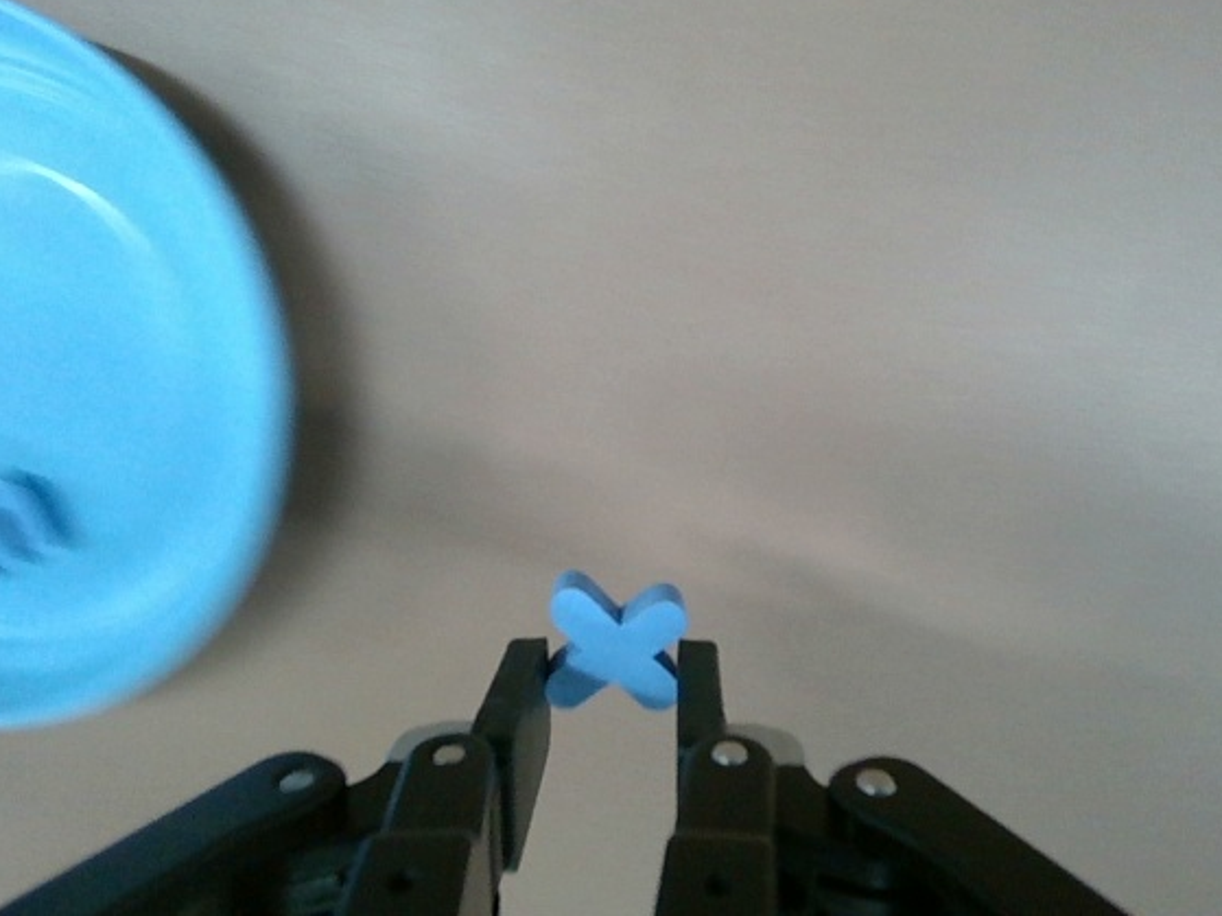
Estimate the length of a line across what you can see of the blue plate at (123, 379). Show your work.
Real size ≈ 16.2 cm
Edge pixels: (123, 71), (123, 698)
Apparent size = 698 - 71 = 627 px
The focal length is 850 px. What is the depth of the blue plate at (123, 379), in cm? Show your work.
Depth = focal length × real size / apparent size = 850 × 16.2 / 627 = 22.0 cm
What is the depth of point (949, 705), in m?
0.247
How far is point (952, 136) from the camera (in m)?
0.220
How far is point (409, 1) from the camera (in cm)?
22.3
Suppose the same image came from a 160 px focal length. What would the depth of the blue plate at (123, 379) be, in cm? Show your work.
Depth = focal length × real size / apparent size = 160 × 16.2 / 627 = 4.1 cm
